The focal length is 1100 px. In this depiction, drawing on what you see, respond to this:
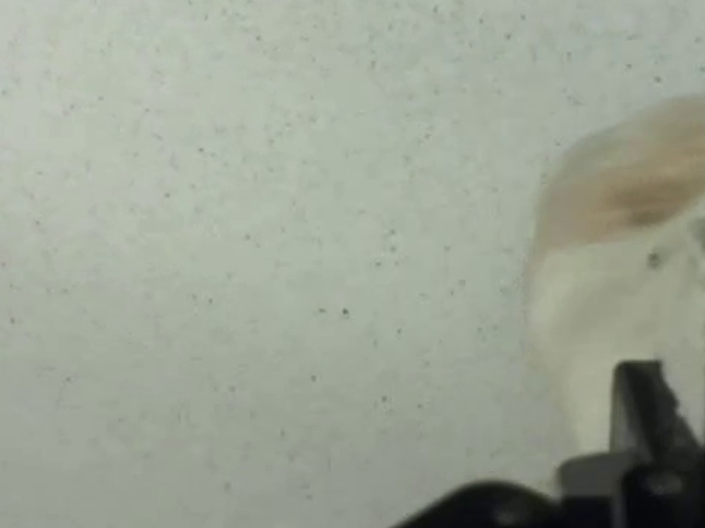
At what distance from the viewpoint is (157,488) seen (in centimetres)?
58.1

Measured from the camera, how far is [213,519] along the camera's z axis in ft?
1.89

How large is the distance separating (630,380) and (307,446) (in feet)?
1.33

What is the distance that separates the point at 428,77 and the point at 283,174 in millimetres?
84

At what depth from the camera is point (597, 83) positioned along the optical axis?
0.47 m

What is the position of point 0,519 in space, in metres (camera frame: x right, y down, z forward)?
(-0.189, 0.139, 0.613)

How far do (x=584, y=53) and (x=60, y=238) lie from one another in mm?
273

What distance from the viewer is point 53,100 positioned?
54.8 centimetres

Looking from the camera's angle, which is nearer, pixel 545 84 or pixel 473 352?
pixel 545 84

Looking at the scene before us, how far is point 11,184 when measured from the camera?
0.56m

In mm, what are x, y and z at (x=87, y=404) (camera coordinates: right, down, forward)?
(-135, 73, 581)

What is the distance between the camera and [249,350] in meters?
0.55

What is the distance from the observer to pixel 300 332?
21.18 inches

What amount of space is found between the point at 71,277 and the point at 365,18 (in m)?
0.20

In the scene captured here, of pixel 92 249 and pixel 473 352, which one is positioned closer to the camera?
pixel 473 352

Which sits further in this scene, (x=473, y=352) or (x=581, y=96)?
(x=473, y=352)

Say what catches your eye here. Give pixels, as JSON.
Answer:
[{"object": "towel", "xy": [618, 307]}]

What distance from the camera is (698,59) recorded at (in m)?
0.46
